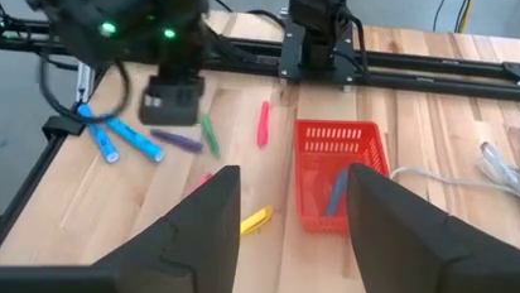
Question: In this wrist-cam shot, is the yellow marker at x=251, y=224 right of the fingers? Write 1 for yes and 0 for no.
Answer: 0

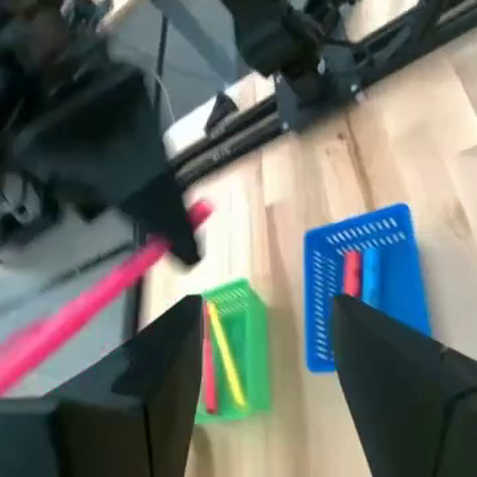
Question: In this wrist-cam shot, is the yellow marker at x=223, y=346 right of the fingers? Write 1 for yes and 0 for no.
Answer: 0

